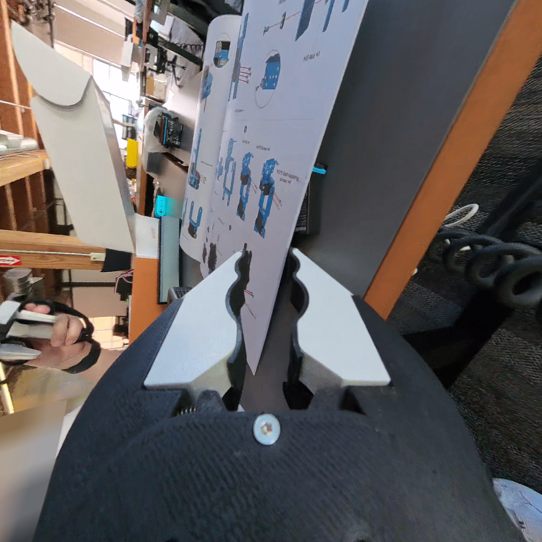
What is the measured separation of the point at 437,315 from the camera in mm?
695

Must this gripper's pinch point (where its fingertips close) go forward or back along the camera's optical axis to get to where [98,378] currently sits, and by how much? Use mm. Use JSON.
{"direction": "forward", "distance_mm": 314}

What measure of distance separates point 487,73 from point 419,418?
0.365 ft

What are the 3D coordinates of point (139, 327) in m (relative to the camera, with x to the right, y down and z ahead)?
(-0.310, 0.134, 0.537)

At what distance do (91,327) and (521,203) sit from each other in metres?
0.953

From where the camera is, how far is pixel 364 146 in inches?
4.29

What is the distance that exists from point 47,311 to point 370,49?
1.529ft

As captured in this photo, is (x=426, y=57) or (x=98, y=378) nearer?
(x=426, y=57)

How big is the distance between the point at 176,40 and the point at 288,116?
6.746 meters

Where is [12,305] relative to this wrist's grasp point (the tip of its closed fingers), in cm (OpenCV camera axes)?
(-33.4, 5.7, 14.2)

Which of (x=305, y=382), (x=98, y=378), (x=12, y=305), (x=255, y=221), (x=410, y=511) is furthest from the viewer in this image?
(x=98, y=378)

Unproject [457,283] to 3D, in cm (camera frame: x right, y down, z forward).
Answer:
(53.6, 3.7, 65.3)

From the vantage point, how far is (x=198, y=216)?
329 mm

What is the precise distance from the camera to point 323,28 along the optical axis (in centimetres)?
11.4

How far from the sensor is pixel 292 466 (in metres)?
0.045

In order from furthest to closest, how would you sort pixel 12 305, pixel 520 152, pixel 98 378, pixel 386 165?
pixel 520 152, pixel 98 378, pixel 12 305, pixel 386 165

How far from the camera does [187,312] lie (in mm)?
87

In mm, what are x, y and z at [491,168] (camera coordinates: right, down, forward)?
(577, -270, 596)

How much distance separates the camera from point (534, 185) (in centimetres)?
52.2

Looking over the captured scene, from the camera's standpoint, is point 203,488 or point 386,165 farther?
point 386,165

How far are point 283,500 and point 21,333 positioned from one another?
1.536ft

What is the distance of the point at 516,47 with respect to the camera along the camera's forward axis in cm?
7.8

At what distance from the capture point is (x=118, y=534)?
37 millimetres

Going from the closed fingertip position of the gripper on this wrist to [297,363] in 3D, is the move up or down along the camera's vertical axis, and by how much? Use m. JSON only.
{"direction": "down", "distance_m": 0.043}

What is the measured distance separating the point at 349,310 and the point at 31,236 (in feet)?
10.613

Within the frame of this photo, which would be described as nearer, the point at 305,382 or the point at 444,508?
the point at 444,508

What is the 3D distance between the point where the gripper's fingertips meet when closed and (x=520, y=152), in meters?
0.775
